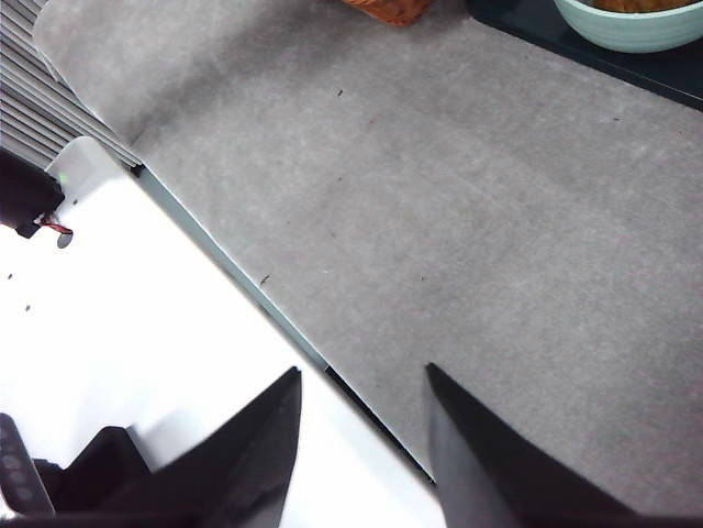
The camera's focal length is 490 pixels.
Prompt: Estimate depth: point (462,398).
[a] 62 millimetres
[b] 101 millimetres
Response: [b] 101 millimetres

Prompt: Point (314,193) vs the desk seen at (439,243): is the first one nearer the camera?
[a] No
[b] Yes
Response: [a] No

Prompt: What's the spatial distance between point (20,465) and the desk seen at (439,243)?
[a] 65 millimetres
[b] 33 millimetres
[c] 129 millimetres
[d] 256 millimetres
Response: [d] 256 millimetres

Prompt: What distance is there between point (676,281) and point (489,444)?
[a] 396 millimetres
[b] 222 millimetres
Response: [b] 222 millimetres

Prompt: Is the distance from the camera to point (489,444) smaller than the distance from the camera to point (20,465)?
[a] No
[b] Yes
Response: [b] Yes

